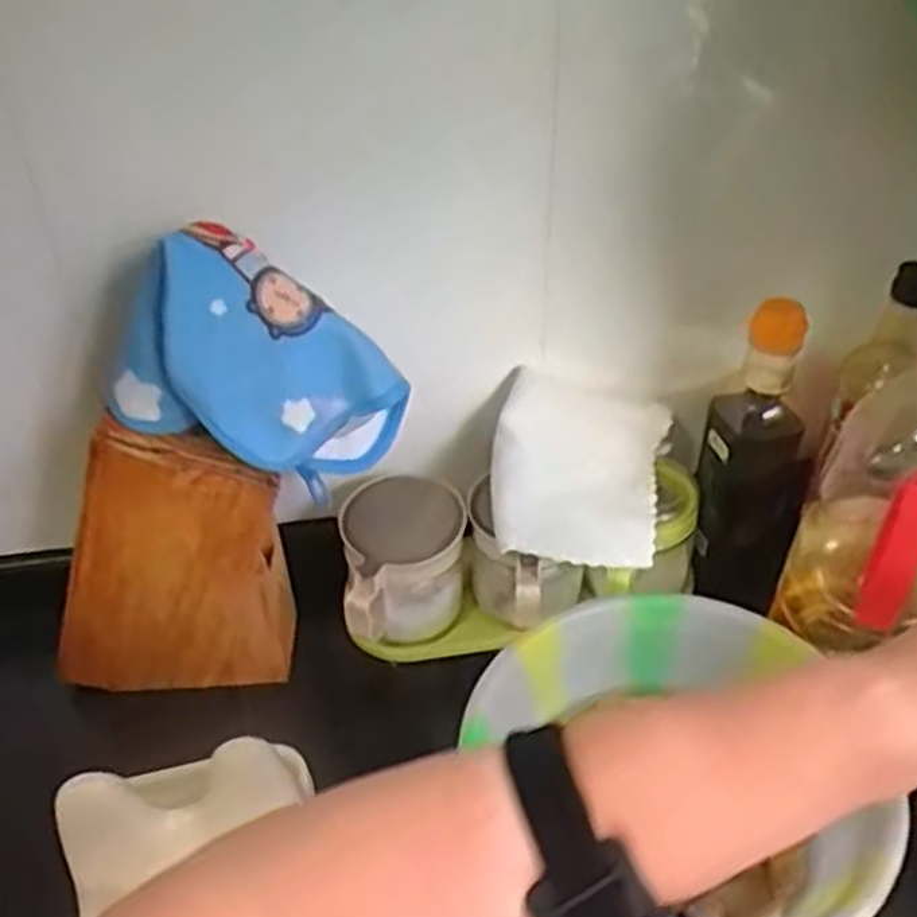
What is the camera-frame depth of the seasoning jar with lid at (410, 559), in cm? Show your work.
Edges: (401, 475), (401, 645)
Actual span across the view ≈ 12.3 cm
Span in the image = 645 − 475 = 170 px
Focal length ≈ 920 px
Distance = focal length × actual span / span in the image = 920 × 12.3 / 170 = 66.6 cm
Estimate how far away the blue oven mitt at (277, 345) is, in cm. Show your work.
Edges: (131, 309), (403, 418)
Actual span across the view ≈ 17.2 cm
Span in the image = √((403 − 131)² + (418 − 309)²) = 293 px
Distance = focal length × actual span / span in the image = 920 × 17.2 / 293 = 54.0 cm
